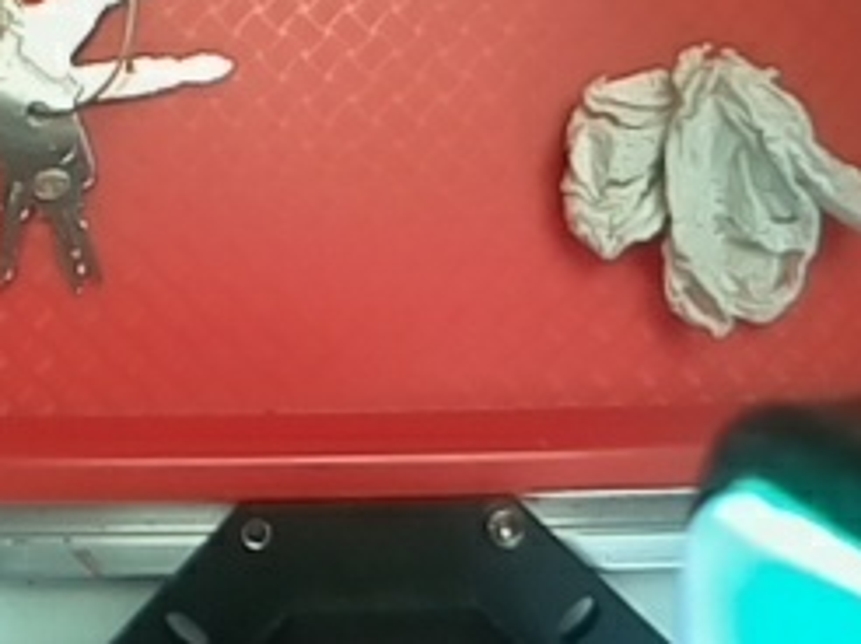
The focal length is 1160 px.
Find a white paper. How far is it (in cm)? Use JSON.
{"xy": [726, 183], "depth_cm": 27.8}
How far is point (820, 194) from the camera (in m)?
0.280
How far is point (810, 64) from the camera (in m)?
0.304
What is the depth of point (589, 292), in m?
0.297
